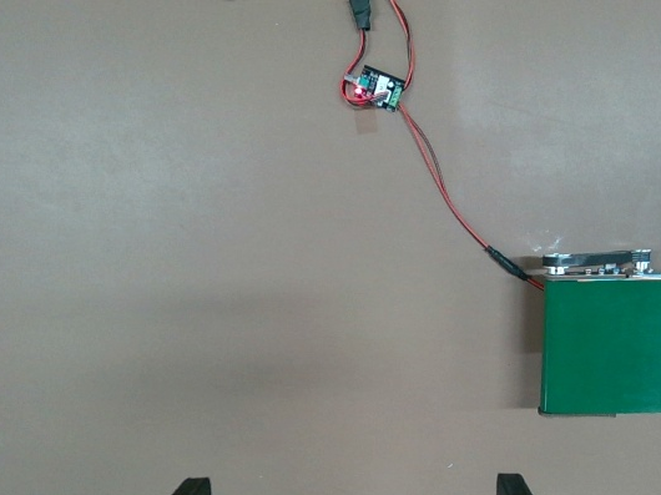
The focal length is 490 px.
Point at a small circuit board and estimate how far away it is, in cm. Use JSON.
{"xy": [379, 86], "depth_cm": 52.3}
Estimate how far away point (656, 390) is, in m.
0.52
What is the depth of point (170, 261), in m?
0.59
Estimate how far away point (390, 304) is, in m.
0.59
